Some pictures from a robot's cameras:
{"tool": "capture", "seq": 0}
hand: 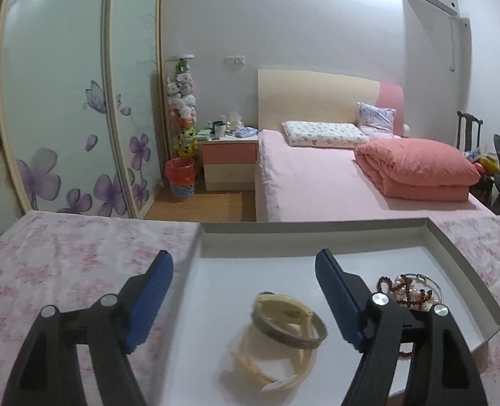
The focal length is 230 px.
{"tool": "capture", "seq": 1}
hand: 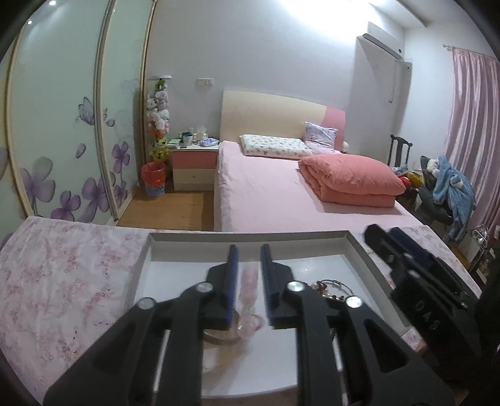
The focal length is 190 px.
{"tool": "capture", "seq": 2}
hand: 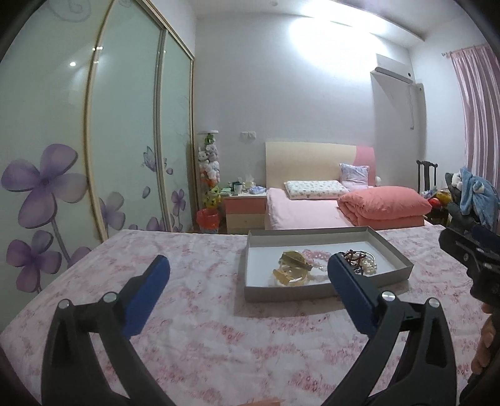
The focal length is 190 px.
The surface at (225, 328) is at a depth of 219 millimeters.
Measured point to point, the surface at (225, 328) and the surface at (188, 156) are 2099 millimeters apart.
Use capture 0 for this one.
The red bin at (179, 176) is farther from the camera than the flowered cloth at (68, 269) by 1537 millimeters.
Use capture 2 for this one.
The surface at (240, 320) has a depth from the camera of 234 millimeters.
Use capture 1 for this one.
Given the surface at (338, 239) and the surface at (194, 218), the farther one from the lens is the surface at (194, 218).
